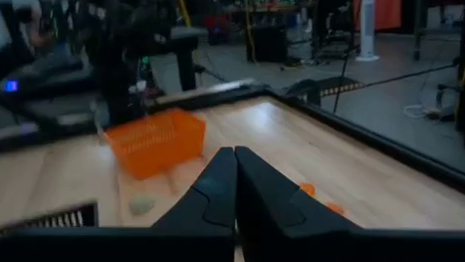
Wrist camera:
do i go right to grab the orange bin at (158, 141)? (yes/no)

no

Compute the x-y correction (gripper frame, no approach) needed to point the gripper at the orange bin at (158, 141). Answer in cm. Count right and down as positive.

(-7.7, 17.6)

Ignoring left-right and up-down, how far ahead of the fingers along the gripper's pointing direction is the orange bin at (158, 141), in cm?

35.9

